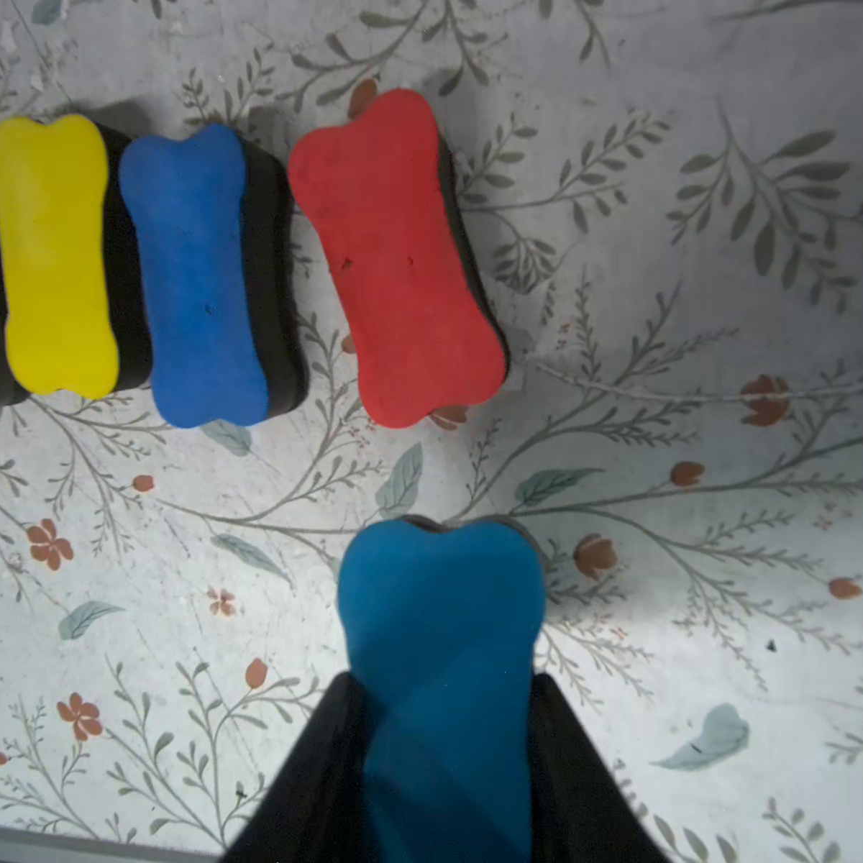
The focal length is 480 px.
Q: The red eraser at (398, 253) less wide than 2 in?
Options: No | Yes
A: Yes
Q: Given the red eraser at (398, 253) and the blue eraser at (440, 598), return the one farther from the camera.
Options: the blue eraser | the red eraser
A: the red eraser
